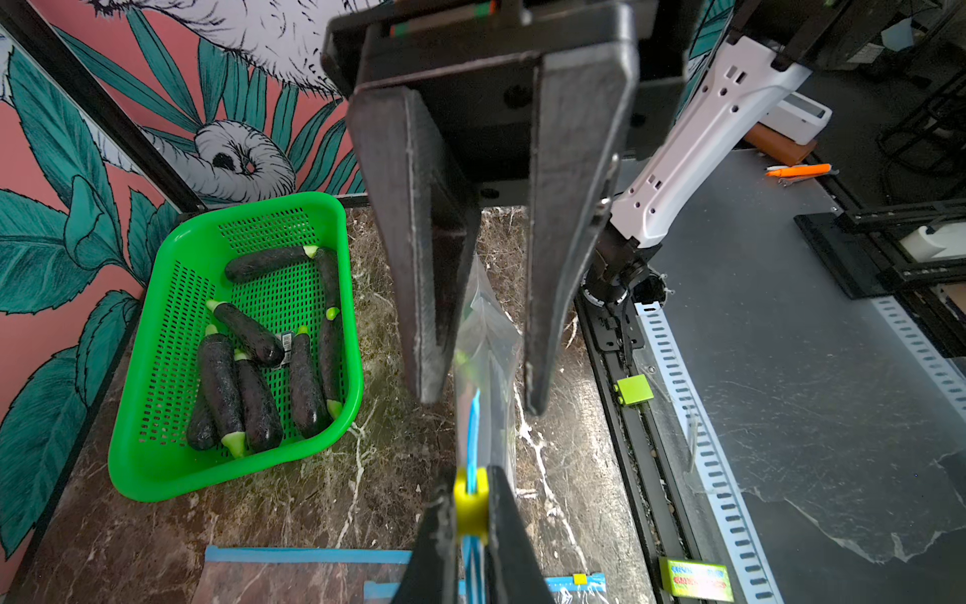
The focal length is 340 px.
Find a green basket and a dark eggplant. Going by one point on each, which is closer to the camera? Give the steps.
Green basket: at (156, 468), depth ≈ 37.5 cm
Dark eggplant: at (259, 343), depth ≈ 47.2 cm
Compare the depths: 37.5 < 47.2
Closer: green basket
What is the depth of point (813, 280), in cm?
55.3
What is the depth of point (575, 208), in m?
0.082
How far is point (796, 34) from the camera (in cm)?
25.3
